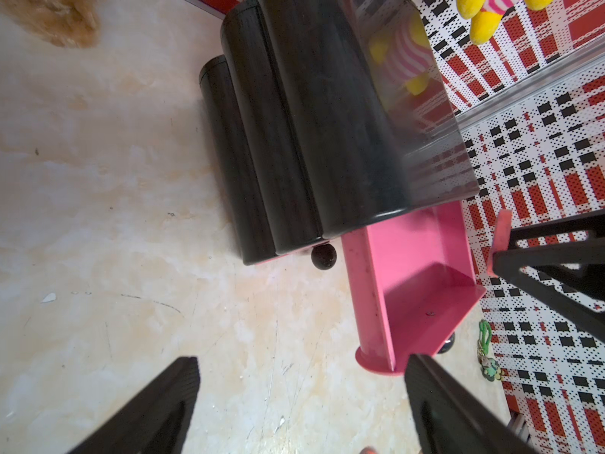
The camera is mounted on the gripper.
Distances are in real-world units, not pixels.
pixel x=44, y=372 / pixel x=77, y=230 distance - 8.9 cm
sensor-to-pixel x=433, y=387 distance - 7.9 cm
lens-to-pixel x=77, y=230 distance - 19.0 cm
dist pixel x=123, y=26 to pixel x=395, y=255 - 33.2 cm
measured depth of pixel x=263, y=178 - 20.6 cm
